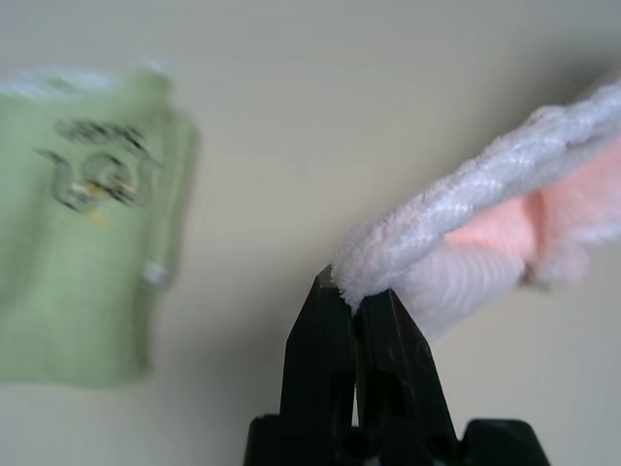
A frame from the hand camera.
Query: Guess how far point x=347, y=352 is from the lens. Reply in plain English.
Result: It's about 0.080 m away.
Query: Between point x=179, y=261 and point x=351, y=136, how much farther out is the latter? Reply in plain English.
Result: The gap is 0.058 m.
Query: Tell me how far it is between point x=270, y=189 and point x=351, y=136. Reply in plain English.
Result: Around 0.075 m.
